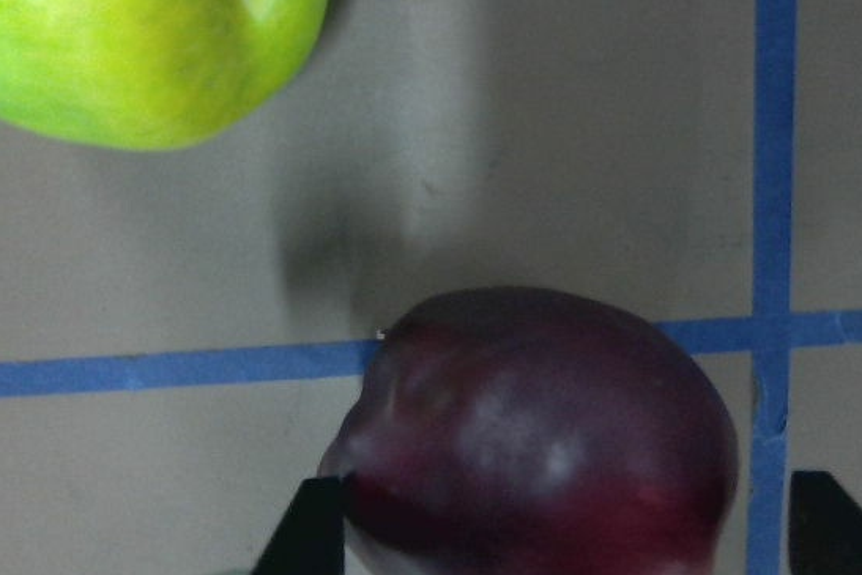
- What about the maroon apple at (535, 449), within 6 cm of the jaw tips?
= Yes.
